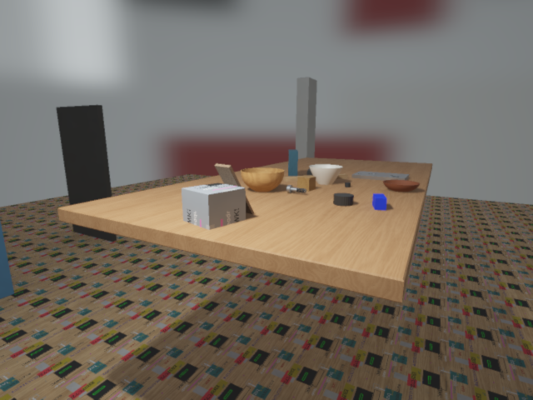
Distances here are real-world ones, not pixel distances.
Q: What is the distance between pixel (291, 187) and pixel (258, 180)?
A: Approx. 8.9 cm.
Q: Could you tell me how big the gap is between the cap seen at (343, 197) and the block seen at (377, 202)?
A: Approx. 4.2 cm.
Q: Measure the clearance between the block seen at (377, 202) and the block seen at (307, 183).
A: Approx. 19.9 cm.
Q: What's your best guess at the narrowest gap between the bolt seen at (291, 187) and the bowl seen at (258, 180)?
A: Approx. 2.4 cm.
